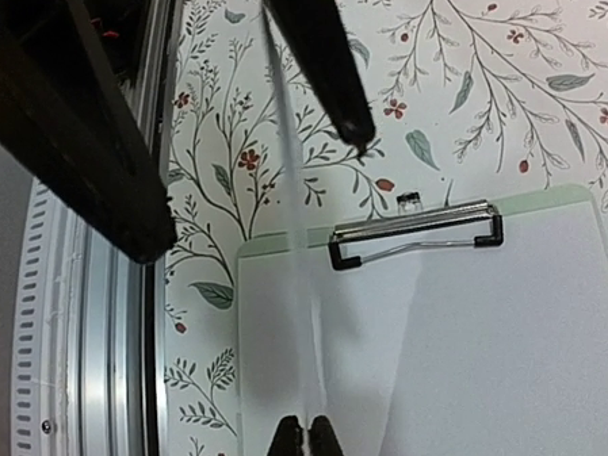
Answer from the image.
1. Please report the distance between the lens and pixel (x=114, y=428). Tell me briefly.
Roughly 27.4 cm.
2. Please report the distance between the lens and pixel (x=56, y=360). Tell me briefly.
Roughly 30.7 cm.
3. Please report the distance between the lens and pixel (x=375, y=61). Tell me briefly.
Roughly 30.7 cm.
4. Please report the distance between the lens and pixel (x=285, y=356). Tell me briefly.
Roughly 25.3 cm.
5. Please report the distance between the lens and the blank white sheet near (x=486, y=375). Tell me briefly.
Roughly 21.8 cm.
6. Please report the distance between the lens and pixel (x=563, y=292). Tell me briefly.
Roughly 21.6 cm.
